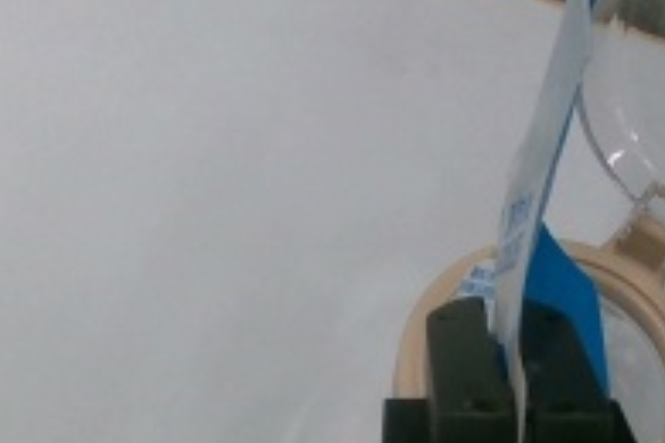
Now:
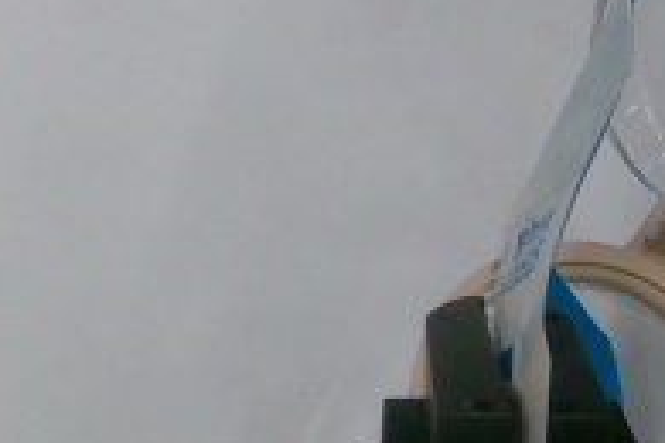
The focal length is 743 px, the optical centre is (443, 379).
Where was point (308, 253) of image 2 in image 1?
[303, 272]
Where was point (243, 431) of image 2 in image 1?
[229, 430]
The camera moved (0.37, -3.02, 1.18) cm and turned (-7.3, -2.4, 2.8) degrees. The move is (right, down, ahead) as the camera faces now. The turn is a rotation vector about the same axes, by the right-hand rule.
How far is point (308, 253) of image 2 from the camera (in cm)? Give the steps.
Same point in image 1: (303, 272)
Lens distortion: small
With the camera's turn undone = (303, 272) rotated by (7.3, 2.4, -2.8) degrees = (324, 181)
Shift in y = 181 - 253 = -72 px
Pixels from centre = 181 - 379 = -198 px
Depth = (focal length * move down - pixels from centre * move ahead) / shift = (743 * (-3.02) - (-198) * 1.18) / (-72) = (-2243.86 - (-233.64)) / (-72) = -2010.22 / (-72) = 27.9 cm
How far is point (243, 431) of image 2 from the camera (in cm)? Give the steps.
Same point in image 1: (229, 430)
Lens distortion: small
With the camera's turn undone = (229, 430) rotated by (7.3, 2.4, -2.8) degrees = (263, 345)
Shift in y = 345 - 431 = -86 px
Pixels from centre = 345 - 379 = -34 px
Depth = (focal length * move down - pixels from centre * move ahead) / shift = (743 * (-3.02) - (-34) * 1.18) / (-86) = (-2243.86 - (-40.12)) / (-86) = -2203.74 / (-86) = 25.6 cm
